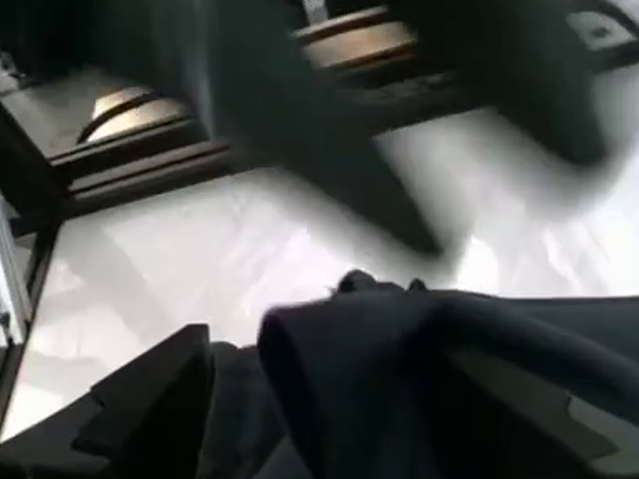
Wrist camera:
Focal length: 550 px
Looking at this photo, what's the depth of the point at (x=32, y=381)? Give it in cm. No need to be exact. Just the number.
32
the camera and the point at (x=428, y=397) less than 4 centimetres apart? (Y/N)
N
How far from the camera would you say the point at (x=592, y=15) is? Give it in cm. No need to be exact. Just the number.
37
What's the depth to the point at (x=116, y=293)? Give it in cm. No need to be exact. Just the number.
35
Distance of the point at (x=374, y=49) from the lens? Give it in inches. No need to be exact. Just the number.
16
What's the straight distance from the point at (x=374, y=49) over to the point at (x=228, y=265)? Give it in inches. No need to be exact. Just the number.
8
